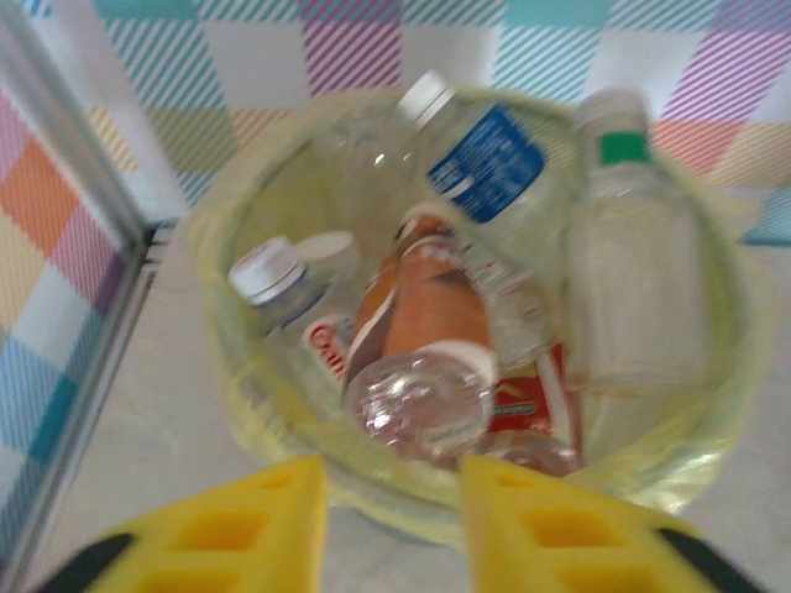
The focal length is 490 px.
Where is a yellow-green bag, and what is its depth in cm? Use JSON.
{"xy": [655, 450], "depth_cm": 18.6}
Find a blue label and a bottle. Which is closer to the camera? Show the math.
Blue label: at (496, 161), depth ≈ 27.6 cm
Bottle: at (638, 326), depth ≈ 22.0 cm
Compare the depths: 22.0 < 27.6
Closer: bottle
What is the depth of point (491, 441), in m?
0.252
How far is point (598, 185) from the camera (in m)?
0.252
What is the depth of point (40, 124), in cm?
47.1
